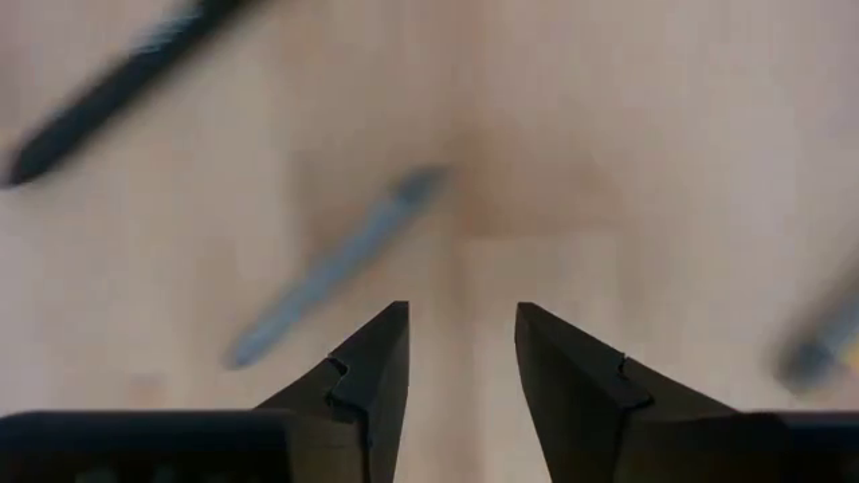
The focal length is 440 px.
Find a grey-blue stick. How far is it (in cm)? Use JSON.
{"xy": [400, 205], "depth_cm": 12.2}
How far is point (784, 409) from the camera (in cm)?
12.8
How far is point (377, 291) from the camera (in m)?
0.133
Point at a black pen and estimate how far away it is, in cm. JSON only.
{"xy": [70, 128], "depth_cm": 12.7}
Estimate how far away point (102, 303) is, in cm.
14.1
